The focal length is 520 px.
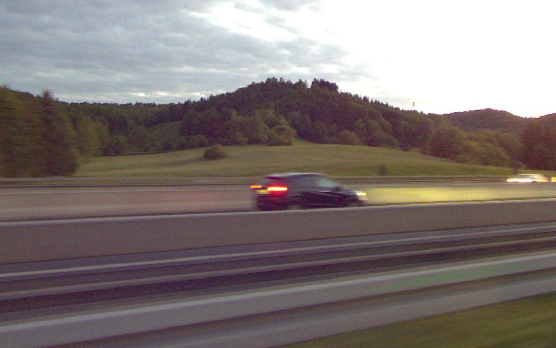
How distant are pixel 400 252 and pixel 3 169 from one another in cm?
7877

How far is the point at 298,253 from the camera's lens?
348 centimetres

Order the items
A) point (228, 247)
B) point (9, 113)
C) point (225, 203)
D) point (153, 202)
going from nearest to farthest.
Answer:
point (228, 247) < point (225, 203) < point (153, 202) < point (9, 113)

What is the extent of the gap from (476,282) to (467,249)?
4.37 m

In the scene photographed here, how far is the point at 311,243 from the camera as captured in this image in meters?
3.45

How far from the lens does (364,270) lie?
691 centimetres

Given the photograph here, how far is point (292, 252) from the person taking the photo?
11.3 ft

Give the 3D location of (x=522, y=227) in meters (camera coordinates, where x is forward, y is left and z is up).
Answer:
(4.94, -2.25, -0.47)

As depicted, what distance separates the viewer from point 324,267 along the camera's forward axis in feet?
22.6

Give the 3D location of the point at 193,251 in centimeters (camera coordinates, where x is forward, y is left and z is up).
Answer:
(287, 47, -41)

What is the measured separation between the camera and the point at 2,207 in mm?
16127

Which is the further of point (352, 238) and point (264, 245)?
point (352, 238)

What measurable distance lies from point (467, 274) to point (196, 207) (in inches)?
658

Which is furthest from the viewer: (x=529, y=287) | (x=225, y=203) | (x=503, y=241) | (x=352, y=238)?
(x=225, y=203)

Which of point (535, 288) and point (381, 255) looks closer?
point (535, 288)

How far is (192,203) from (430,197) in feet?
43.3

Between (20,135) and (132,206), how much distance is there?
68.8 metres

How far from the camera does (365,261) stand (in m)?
6.91

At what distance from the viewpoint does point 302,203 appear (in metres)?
17.5

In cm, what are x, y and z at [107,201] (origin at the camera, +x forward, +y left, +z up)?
(1799, 604, -92)

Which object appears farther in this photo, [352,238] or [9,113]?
[9,113]

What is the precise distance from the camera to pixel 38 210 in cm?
1668

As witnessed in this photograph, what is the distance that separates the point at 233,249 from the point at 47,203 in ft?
51.4
